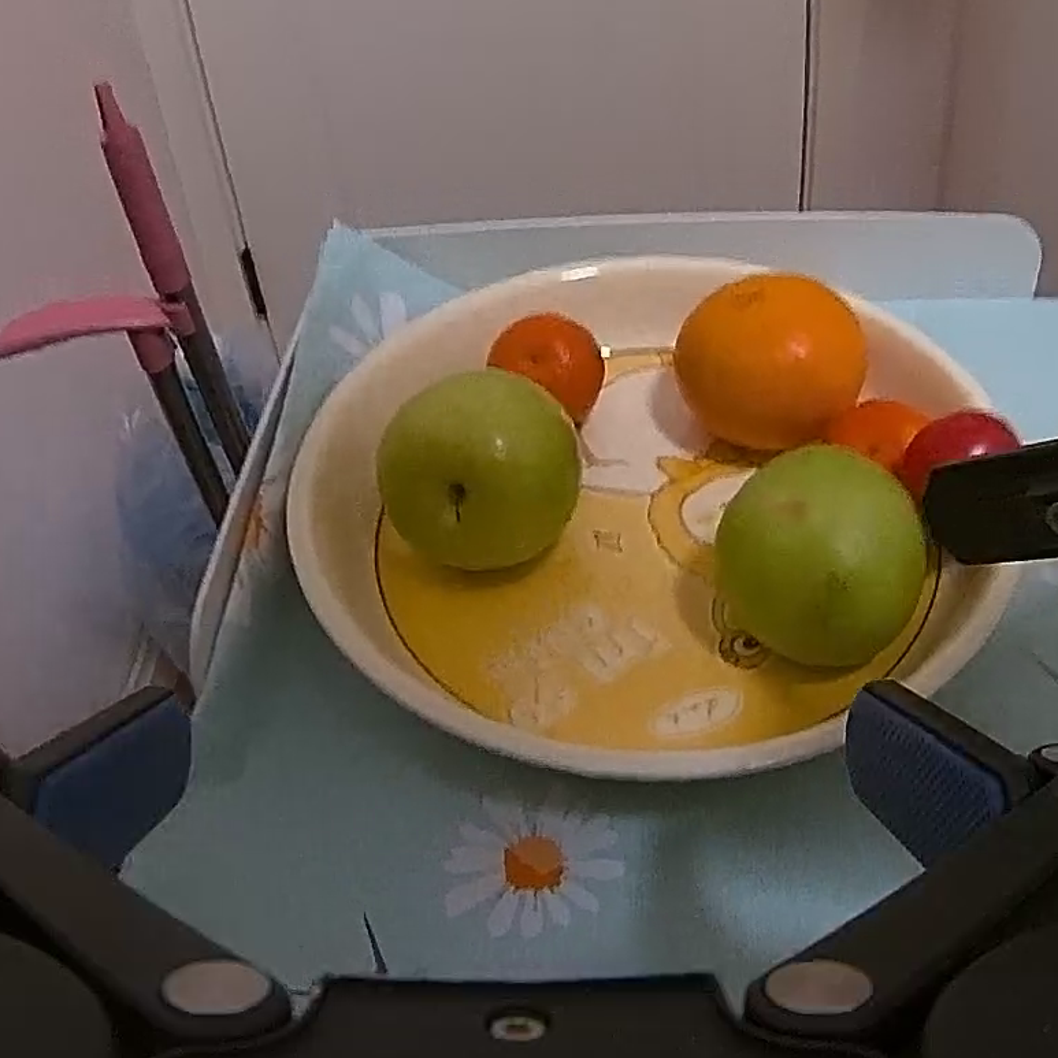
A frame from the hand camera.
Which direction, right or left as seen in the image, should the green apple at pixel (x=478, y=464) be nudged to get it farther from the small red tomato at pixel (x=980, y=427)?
Left
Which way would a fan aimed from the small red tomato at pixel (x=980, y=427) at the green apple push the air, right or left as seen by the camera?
Left
